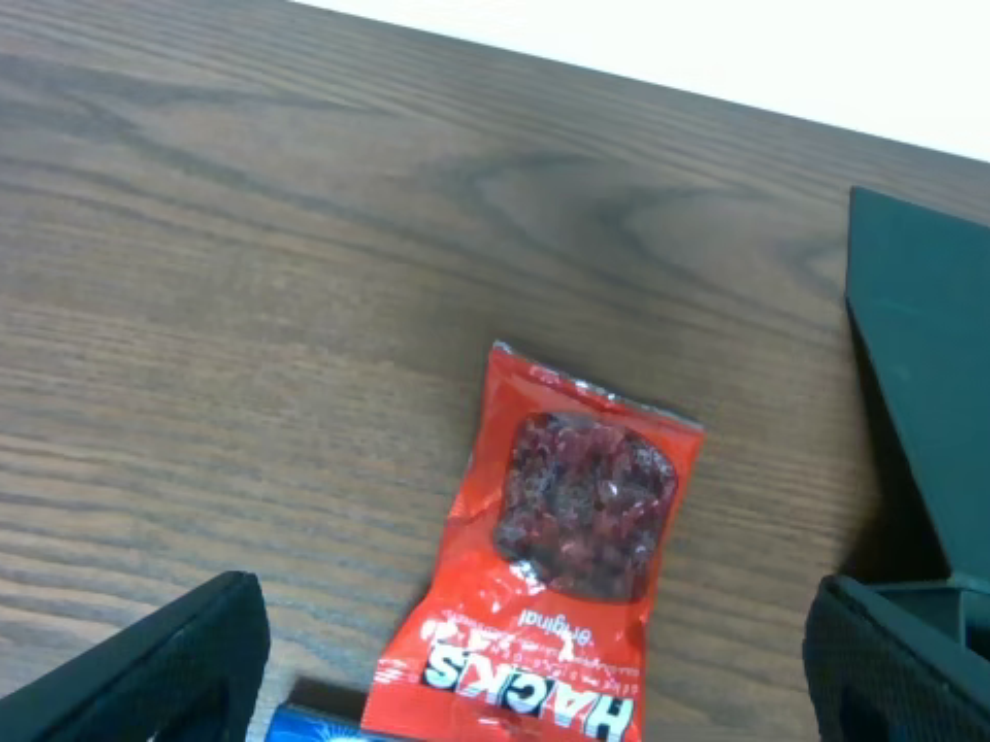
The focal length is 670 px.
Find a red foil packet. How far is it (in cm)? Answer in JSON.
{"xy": [514, 656], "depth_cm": 27.1}
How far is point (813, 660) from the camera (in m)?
0.093
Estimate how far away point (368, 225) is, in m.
0.349
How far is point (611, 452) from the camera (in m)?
0.304
